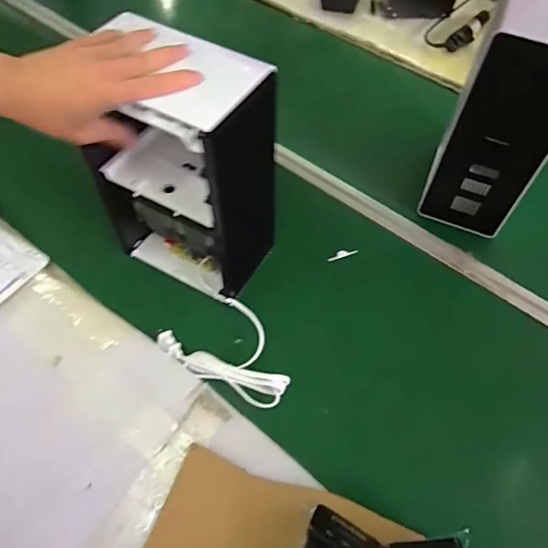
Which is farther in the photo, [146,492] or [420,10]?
[420,10]

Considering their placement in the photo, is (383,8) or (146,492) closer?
(146,492)

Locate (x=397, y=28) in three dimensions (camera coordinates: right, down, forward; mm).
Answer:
(319, -634, 1139)

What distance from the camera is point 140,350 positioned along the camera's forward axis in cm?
66.5

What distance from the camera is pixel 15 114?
0.42m

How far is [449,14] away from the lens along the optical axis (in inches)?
45.35

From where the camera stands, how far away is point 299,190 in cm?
78.1

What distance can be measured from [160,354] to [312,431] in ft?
0.82

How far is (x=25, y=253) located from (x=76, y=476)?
36.7cm

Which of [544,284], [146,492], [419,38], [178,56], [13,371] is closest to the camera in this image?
[178,56]

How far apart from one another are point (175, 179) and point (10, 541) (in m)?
0.47

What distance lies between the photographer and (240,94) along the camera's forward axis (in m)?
0.46

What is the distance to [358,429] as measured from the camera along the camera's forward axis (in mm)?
685

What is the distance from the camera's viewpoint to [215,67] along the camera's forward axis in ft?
1.60

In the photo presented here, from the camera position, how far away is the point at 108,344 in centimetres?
66.7

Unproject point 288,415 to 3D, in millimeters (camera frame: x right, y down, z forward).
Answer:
(23, 211, 700)

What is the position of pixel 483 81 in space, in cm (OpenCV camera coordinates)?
(27.8, -25.5, 58.2)

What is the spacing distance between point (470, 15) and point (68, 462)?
1.30 metres

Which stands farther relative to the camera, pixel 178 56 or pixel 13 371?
pixel 13 371

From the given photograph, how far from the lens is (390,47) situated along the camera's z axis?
3.586 ft

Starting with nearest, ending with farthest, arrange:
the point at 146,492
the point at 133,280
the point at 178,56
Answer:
the point at 178,56, the point at 146,492, the point at 133,280

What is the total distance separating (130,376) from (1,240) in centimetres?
33.1

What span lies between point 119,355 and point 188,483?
201mm
